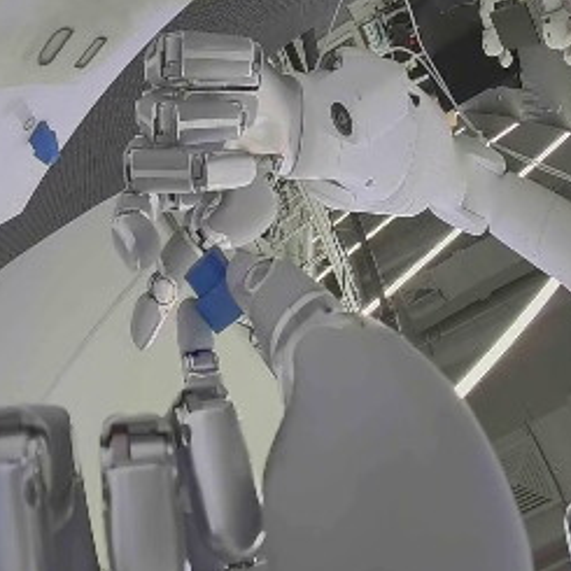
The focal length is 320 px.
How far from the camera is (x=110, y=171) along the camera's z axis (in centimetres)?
47.0

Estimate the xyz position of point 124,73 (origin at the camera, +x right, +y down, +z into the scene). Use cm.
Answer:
(-14.5, -16.7, 25.6)

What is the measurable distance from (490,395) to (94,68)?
9.892 feet

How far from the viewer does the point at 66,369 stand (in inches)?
38.94

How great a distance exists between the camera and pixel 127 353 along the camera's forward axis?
1242mm

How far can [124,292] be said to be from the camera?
1325mm

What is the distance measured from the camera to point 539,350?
2260 millimetres

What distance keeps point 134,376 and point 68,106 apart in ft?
4.003

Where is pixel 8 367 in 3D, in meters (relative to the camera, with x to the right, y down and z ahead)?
(-0.911, 0.158, 0.771)

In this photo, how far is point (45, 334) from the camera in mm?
933

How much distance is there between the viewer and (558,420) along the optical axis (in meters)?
1.946

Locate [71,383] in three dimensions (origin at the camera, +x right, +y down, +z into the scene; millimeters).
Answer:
(-816, 258, 994)

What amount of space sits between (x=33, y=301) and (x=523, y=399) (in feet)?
10.862

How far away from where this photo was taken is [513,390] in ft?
7.468

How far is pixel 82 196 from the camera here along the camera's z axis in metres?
0.451
